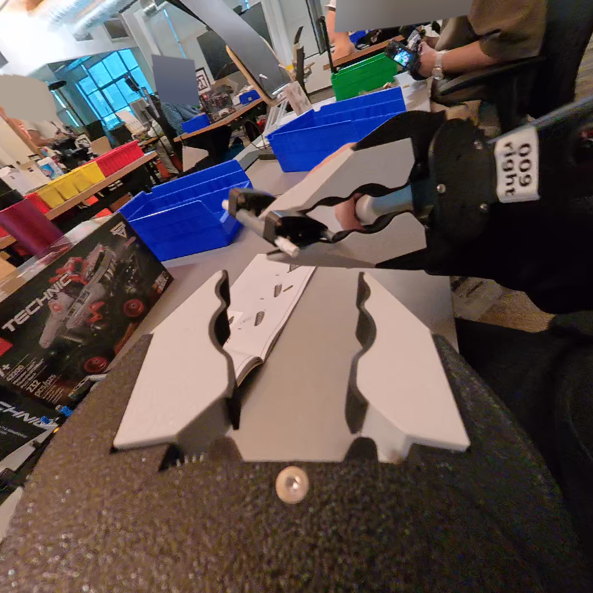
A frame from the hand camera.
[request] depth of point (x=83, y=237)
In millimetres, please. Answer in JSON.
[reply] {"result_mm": 368}
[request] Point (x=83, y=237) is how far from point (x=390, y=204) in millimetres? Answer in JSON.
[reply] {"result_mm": 399}
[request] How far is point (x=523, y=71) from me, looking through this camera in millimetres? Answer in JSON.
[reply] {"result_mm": 737}
